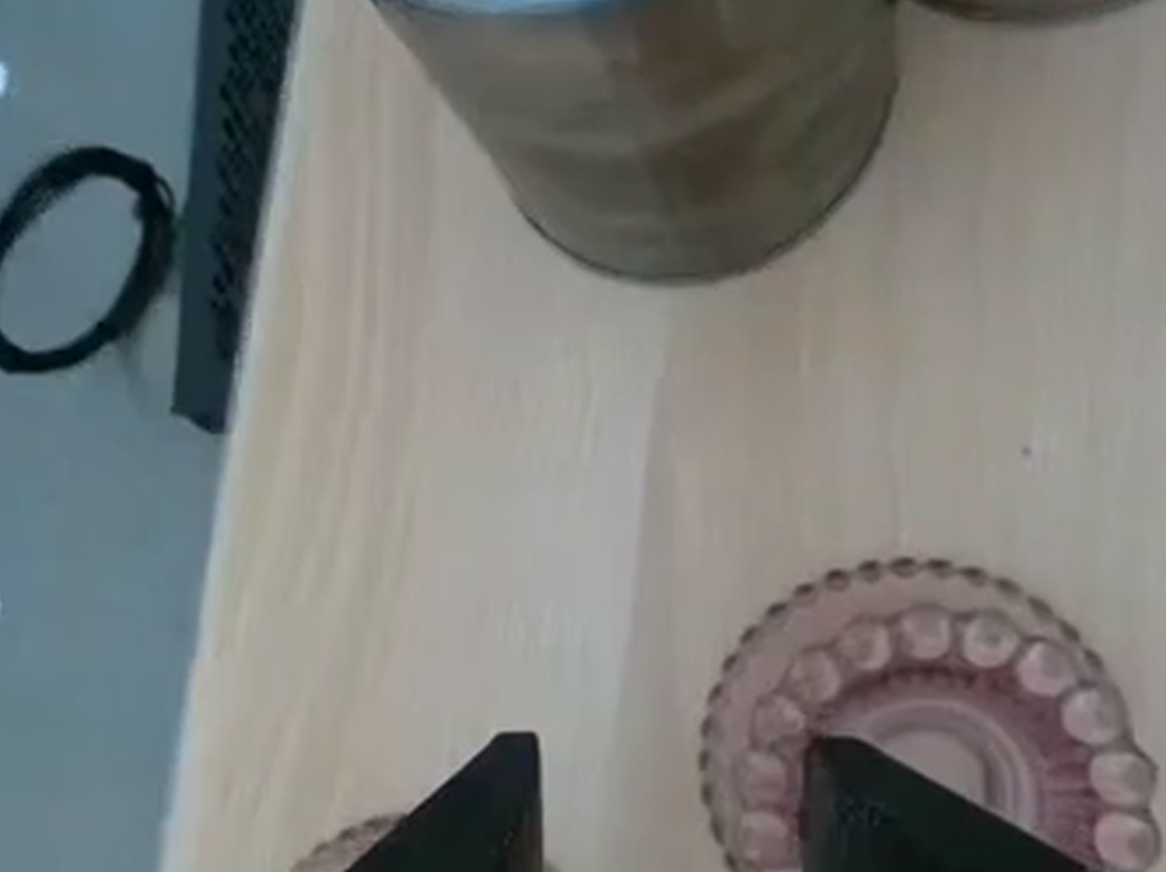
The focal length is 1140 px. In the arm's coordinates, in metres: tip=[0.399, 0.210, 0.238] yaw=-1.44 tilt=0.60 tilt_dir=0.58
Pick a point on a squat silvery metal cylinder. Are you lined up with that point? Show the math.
Squat silvery metal cylinder: at (660, 64)
Where the gripper would land if lowered vertically: (765, 774)
Offset right in the picture ≈ -0.001 m
Offset up in the picture ≈ 0.086 m
Picture right, in the arm's axes = (cos(yaw), sin(yaw)) = (cos(-1.44), sin(-1.44)) = (0.130, -0.991)
Picture up, in the arm's axes = (-sin(yaw), cos(yaw)) = (0.991, 0.130)
Move = offset right * picture right + offset up * picture up = -0.001 * (0.130, -0.991) + 0.086 * (0.991, 0.130) = (0.085, 0.012) m
Goal = tip + move = (0.399, 0.210) + (0.085, 0.012) = (0.484, 0.222) m
Distance to move = sqrt(0.085^2 + 0.012^2) = 0.086 m
Lined up (within 0.02 m)? 0.086 >= 0.02, so no
